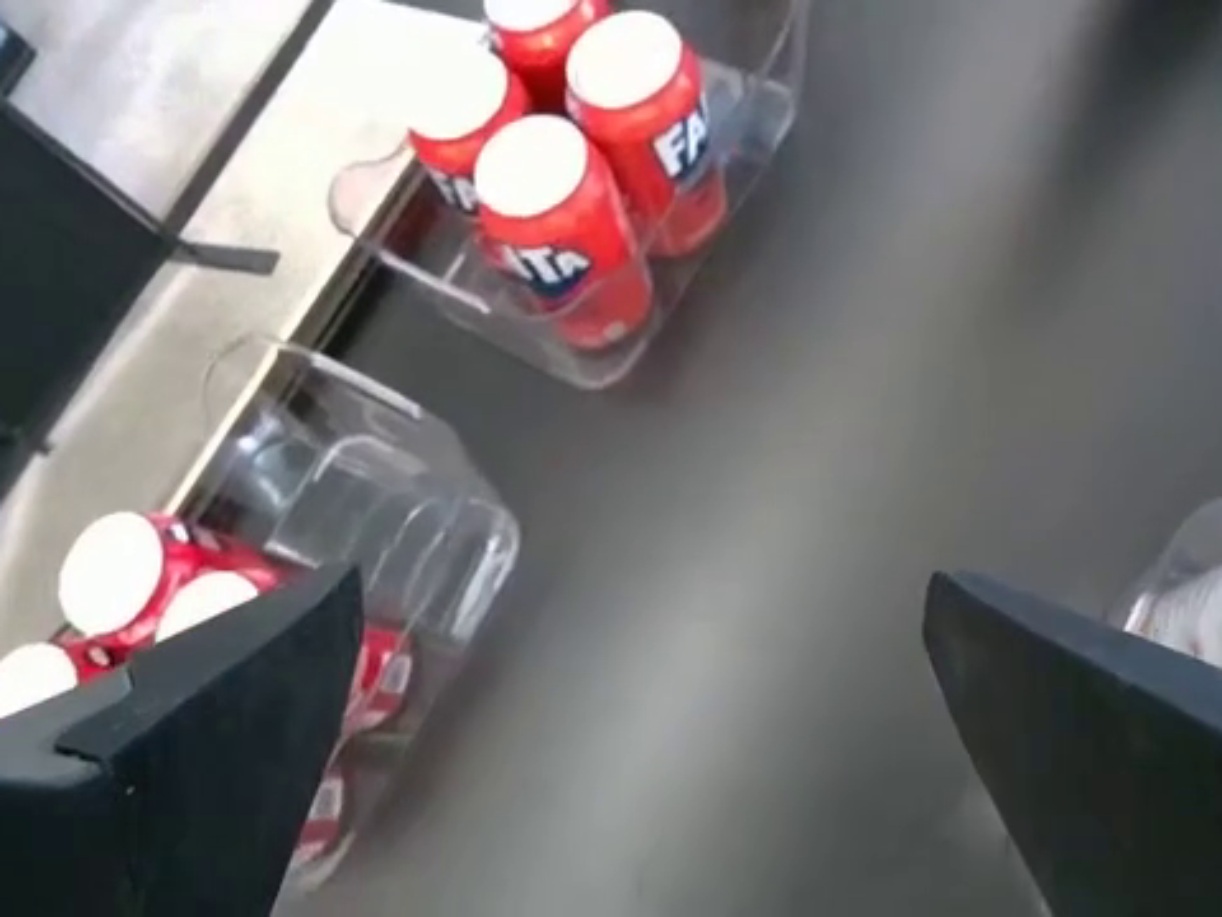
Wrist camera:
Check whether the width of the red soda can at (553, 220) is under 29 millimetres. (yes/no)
no

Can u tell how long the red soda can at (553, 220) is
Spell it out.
one hundred twenty-seven millimetres

